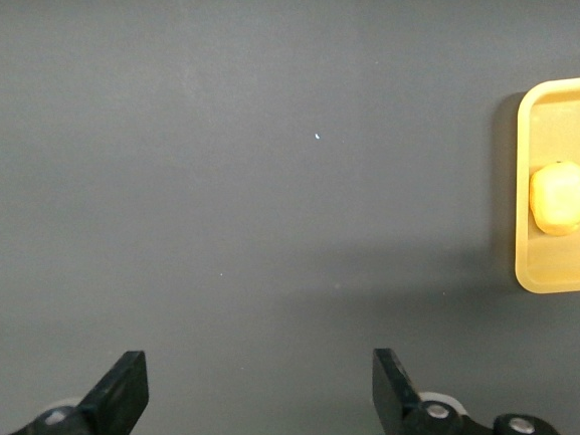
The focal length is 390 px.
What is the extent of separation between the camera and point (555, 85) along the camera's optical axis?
0.462 meters

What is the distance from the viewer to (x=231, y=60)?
1.584 feet

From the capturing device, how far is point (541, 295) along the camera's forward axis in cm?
52.5

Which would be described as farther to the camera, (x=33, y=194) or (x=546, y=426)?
(x=33, y=194)

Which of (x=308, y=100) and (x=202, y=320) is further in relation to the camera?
(x=202, y=320)

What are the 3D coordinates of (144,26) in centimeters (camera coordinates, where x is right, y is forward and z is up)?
(-17.9, 47.8, 23.4)

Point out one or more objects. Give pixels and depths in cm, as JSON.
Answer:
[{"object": "tray", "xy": [525, 183], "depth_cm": 49.1}]

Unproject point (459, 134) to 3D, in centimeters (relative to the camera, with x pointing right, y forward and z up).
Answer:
(21.3, 49.3, 10.5)

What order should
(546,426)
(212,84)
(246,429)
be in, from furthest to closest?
(246,429), (212,84), (546,426)

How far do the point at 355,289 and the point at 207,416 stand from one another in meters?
0.290

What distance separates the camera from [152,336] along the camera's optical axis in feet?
1.788

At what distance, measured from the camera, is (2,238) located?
52.5cm

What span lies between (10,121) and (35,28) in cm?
12.0

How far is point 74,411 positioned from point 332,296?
17.44 inches

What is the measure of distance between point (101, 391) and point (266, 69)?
0.437 metres

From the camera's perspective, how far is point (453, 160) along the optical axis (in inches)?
19.61

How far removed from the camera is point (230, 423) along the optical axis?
0.566 m

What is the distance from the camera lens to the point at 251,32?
1.566 ft
